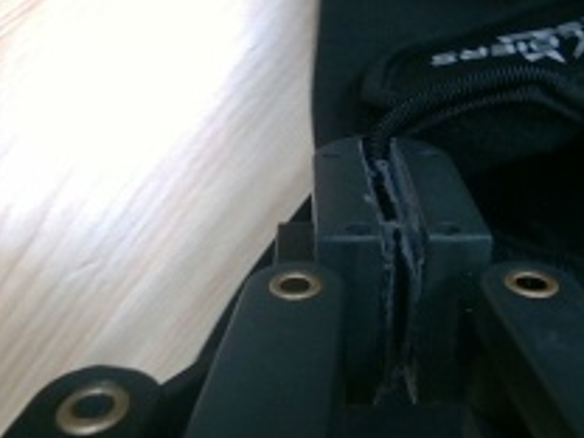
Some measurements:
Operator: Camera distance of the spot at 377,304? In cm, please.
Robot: 8.7 centimetres
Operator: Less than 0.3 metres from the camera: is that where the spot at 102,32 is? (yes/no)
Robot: Yes
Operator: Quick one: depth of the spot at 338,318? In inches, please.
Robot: 2.8 inches
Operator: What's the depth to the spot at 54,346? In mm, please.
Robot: 175 millimetres
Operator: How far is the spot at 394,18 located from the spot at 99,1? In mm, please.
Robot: 100 millimetres
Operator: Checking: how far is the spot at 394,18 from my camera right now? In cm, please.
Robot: 20.3 centimetres
